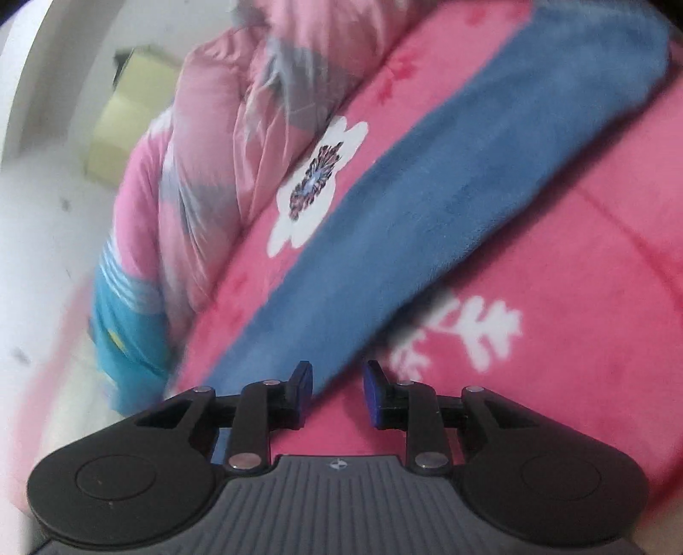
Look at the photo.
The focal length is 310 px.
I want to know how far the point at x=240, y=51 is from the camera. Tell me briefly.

The point at x=240, y=51 is at a depth of 519 millimeters.

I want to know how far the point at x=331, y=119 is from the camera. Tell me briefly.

The point at x=331, y=119 is at a depth of 483 millimeters.

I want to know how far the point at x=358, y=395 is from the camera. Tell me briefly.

The point at x=358, y=395 is at a depth of 180 millimeters.

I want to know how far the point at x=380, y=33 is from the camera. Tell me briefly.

The point at x=380, y=33 is at a depth of 388 millimeters.

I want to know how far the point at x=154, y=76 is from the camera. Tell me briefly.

The point at x=154, y=76 is at a depth of 1521 millimeters.

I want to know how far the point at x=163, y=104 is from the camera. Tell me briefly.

The point at x=163, y=104 is at a depth of 1667 millimeters.

